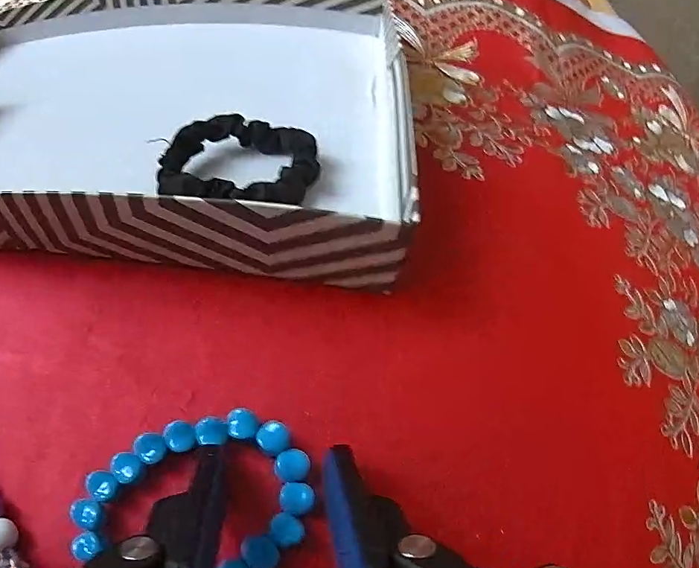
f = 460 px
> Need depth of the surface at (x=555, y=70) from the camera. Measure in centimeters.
30.0cm
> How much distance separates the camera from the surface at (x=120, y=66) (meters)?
0.240m
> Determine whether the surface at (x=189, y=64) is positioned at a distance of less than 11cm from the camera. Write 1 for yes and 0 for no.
0
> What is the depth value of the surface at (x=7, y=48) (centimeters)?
26.5cm
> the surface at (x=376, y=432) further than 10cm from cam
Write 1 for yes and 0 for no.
1
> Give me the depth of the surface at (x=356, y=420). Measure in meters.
0.134m
